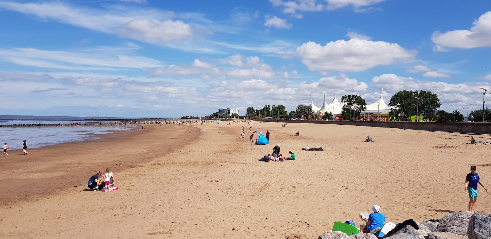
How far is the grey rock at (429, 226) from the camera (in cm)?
644.9
